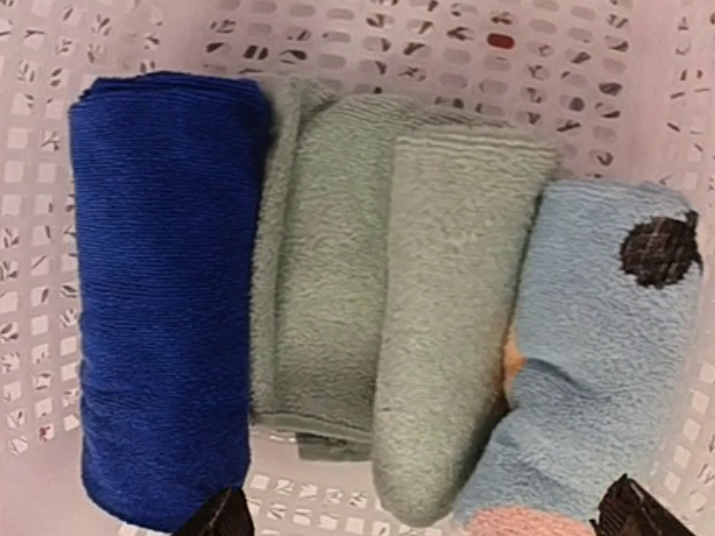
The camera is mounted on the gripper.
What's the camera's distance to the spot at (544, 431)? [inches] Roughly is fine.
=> Approximately 6 in.
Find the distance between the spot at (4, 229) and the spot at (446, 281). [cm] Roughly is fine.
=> Around 14 cm.
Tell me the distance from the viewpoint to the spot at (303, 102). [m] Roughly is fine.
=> Roughly 0.20 m from the viewpoint.
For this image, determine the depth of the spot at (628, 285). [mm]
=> Somewhere near 141 mm.
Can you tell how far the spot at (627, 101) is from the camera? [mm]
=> It's about 202 mm away.
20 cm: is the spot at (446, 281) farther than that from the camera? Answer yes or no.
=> No
